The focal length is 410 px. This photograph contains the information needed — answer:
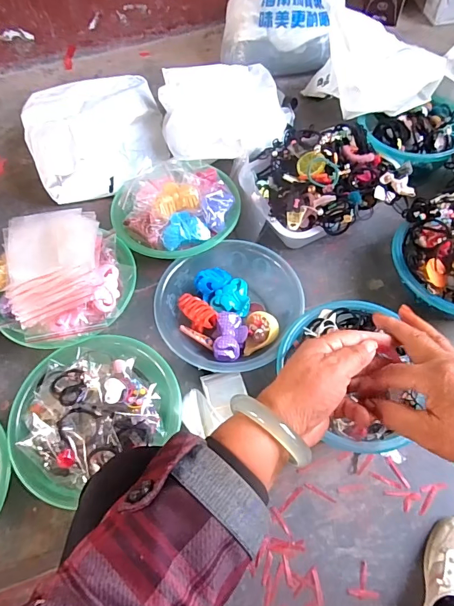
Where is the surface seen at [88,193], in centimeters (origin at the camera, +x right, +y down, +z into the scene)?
(-29.4, -23.2, 86.2)

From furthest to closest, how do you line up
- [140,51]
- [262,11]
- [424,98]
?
[140,51] > [262,11] > [424,98]

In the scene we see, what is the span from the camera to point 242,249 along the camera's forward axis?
0.723 metres

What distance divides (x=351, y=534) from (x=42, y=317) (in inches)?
24.90

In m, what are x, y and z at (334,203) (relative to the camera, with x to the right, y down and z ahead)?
(0.186, -0.173, 0.706)

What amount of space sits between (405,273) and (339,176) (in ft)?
0.674

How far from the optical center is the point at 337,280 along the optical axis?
2.486 ft

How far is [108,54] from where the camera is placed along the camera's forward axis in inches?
45.48

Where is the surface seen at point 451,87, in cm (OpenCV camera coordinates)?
(48.2, -46.1, 87.1)

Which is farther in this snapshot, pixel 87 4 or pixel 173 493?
pixel 87 4

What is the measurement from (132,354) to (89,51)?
954 millimetres

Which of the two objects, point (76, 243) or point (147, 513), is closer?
point (147, 513)

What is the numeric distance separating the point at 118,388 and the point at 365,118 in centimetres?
75.7

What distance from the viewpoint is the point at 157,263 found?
0.769 m

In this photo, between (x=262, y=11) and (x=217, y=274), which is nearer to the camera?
(x=217, y=274)

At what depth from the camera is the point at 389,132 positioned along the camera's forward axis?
83.5 cm

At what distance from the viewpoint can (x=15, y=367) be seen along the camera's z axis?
0.707m

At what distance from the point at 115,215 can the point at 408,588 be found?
0.821 metres

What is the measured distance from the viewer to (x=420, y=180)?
0.891 metres

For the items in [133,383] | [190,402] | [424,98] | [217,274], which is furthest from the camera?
[424,98]

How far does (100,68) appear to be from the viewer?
116.1 centimetres

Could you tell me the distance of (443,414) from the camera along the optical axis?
29.2 cm

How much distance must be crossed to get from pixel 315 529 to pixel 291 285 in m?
0.434
